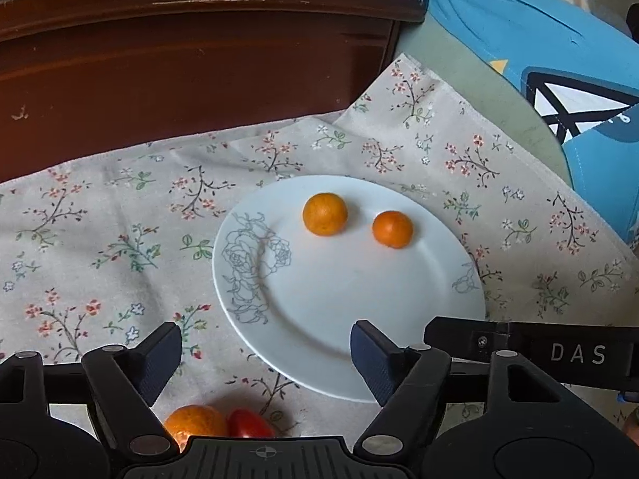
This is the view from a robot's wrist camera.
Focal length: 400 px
the on-screen vertical direction for getting the orange @ column 324, row 215 to the red fruit @ column 244, row 424 is down
Horizontally in the image, the floral cloth @ column 64, row 261 is, relative to the white plate @ column 294, row 292, to the left.
toward the red fruit @ column 244, row 424, the camera-relative depth direction for the orange @ column 324, row 215: closer
The vertical direction in the picture that takes the white plate @ column 294, row 292 to the red fruit @ column 244, row 424 is down.
In this picture, the red fruit @ column 244, row 424 is positioned, with respect to the floral cloth @ column 64, row 261, to the right.
Since the floral cloth @ column 64, row 261 won't move, the orange @ column 324, row 215 must go to the left in the image to meet it.
